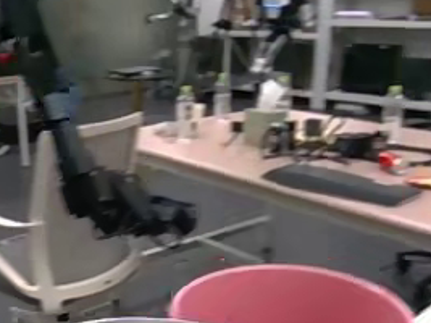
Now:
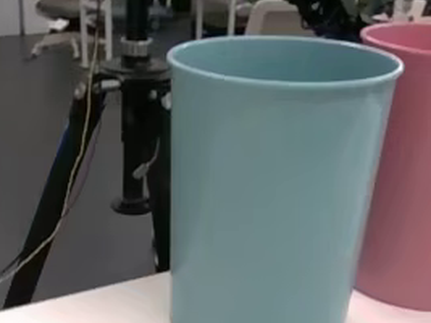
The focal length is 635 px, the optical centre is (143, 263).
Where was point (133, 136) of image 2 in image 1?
out of view
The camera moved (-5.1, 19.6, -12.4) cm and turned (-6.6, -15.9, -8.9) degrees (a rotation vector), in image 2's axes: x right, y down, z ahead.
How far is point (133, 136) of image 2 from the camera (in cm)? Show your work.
Match in image 1: out of view, so can't triangulate
Estimated depth ≈ 91.2 cm
